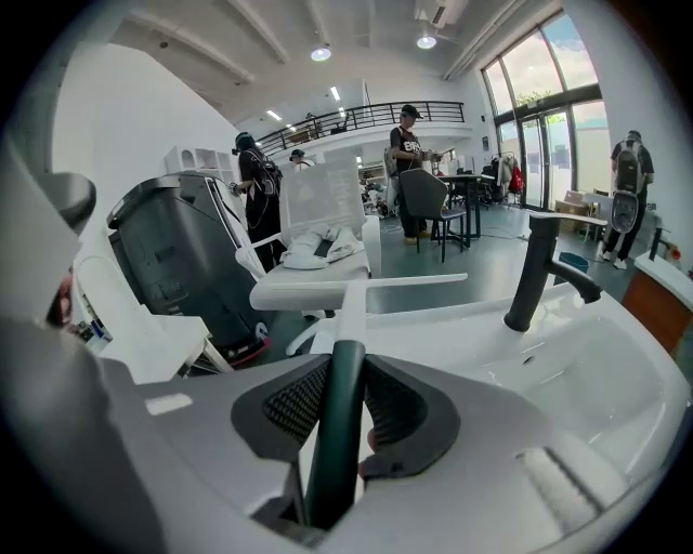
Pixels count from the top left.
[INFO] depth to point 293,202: 80.4 centimetres
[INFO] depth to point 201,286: 59.9 centimetres
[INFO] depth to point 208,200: 64.1 centimetres
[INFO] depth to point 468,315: 23.9 centimetres
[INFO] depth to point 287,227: 82.7 centimetres
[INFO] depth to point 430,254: 156.7 centimetres
